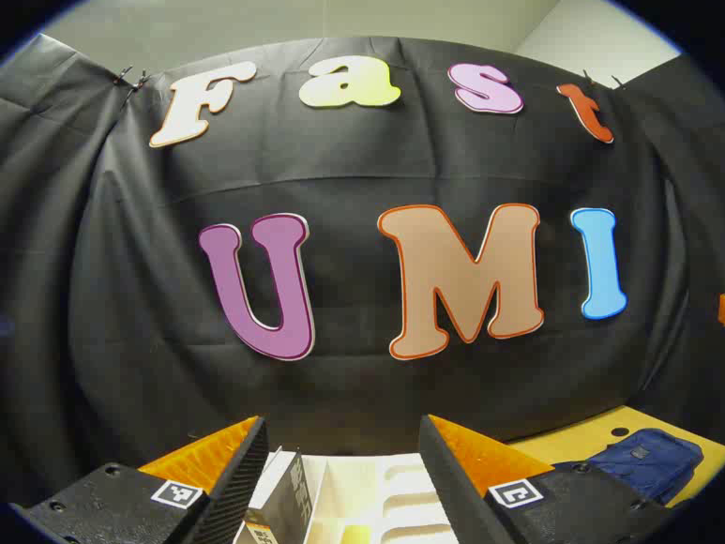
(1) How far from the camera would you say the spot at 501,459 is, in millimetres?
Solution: Roughly 85 millimetres from the viewpoint.
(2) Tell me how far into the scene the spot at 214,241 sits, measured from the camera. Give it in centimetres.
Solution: Roughly 55.4 centimetres.
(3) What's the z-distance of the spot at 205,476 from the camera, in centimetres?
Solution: I'd estimate 6.8 centimetres.
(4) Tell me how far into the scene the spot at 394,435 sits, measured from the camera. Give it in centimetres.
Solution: Around 55.3 centimetres.
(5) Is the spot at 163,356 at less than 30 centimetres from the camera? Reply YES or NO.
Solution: NO.
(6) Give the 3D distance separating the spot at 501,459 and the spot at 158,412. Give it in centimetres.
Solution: Looks like 68.5 centimetres.
